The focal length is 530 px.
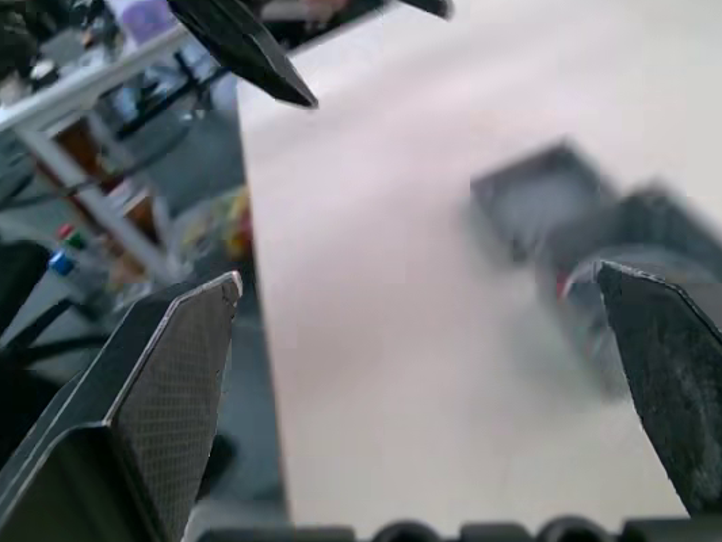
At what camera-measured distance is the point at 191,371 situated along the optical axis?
0.265ft

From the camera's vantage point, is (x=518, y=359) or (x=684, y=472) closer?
(x=684, y=472)

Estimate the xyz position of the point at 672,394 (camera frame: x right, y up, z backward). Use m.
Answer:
(0.047, -0.019, -0.078)

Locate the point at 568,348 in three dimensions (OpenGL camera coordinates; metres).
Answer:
(0.098, -0.037, -0.245)

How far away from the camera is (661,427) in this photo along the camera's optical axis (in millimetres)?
82

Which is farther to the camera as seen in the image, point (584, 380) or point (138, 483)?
point (584, 380)

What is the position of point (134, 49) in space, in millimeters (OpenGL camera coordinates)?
(-499, 489, -1170)

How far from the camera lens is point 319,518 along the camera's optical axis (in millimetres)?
242

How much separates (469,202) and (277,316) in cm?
14.6

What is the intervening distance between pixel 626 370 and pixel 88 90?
1.352 m

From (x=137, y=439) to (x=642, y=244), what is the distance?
25.9cm

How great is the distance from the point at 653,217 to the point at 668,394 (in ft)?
0.673

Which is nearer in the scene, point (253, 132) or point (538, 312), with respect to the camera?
point (538, 312)

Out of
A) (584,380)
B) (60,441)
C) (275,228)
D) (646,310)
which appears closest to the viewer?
(60,441)

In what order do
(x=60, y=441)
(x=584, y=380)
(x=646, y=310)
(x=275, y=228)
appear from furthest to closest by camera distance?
(x=275, y=228), (x=584, y=380), (x=646, y=310), (x=60, y=441)

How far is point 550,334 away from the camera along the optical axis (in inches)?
10.00

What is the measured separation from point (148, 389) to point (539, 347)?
0.217 metres

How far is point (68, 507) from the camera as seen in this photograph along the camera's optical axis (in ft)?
0.197

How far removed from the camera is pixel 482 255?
0.308 meters

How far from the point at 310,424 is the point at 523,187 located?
0.191m

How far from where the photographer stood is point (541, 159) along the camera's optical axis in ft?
1.119

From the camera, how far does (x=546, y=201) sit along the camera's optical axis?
0.313 metres

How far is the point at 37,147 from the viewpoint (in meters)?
1.248
